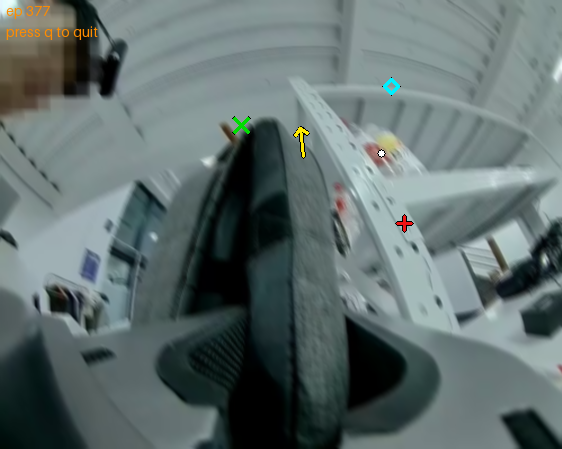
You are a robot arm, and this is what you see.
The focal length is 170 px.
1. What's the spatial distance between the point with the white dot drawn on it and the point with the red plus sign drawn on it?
approximately 5.3 inches
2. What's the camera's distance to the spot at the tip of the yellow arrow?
approximately 21.3 inches
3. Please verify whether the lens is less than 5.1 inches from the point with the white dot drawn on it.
no
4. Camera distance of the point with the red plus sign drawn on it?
approximately 5.7 inches
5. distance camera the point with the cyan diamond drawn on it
approximately 42.6 inches
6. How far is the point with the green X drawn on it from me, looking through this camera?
approximately 53.1 inches
